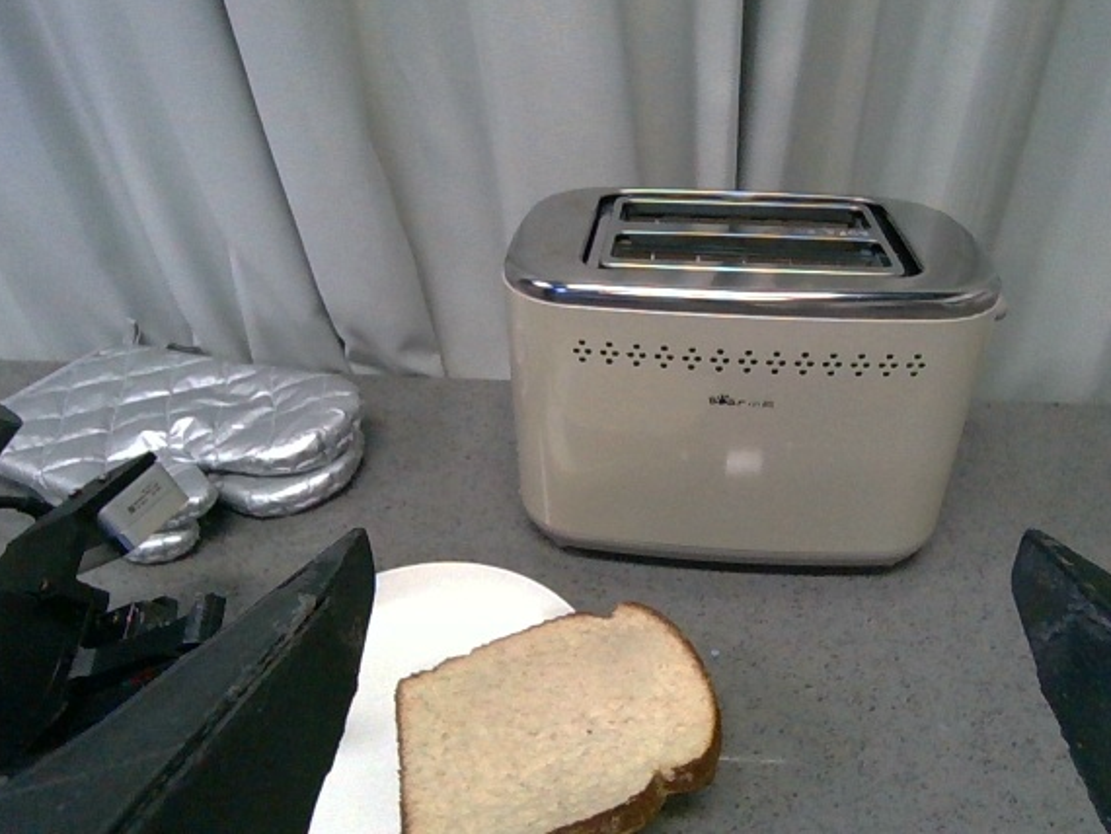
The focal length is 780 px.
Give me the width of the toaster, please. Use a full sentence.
The real-world width of the toaster is close to 23.4 cm.
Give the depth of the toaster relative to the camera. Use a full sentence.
From where the picture was taken, the toaster is about 37.9 cm away.
